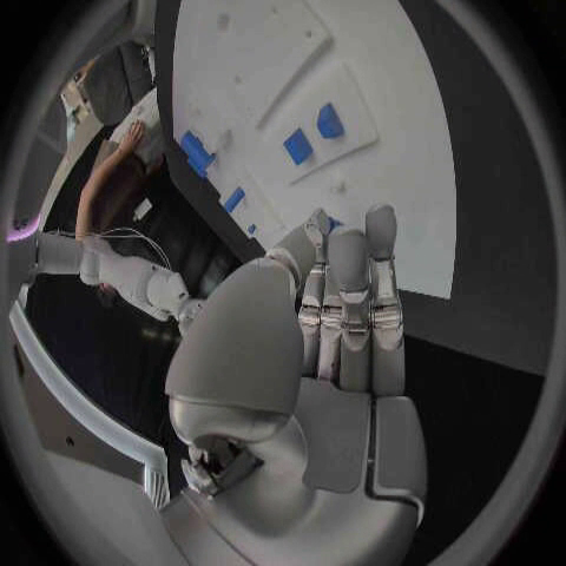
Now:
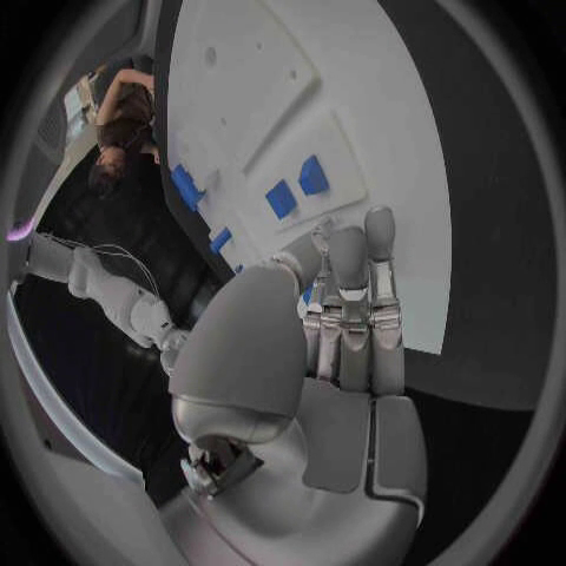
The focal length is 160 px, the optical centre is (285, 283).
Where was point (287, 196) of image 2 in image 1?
[303, 143]
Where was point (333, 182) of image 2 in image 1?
[347, 126]
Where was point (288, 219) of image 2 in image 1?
[304, 165]
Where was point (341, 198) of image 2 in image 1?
[355, 142]
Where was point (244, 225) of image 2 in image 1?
[258, 182]
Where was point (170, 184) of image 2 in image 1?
[175, 157]
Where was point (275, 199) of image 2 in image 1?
[291, 147]
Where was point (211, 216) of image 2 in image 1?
[222, 178]
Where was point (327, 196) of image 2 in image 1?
[342, 140]
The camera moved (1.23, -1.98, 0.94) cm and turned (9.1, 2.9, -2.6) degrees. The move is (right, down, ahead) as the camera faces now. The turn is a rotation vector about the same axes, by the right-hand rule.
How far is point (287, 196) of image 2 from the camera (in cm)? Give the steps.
Match in image 1: (303, 143)
Lens distortion: too large to triangulate
Depth by eye ≈ 12.4 cm
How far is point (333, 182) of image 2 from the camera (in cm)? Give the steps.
Match in image 1: (347, 126)
Lens distortion: too large to triangulate
Depth by eye ≈ 9.9 cm
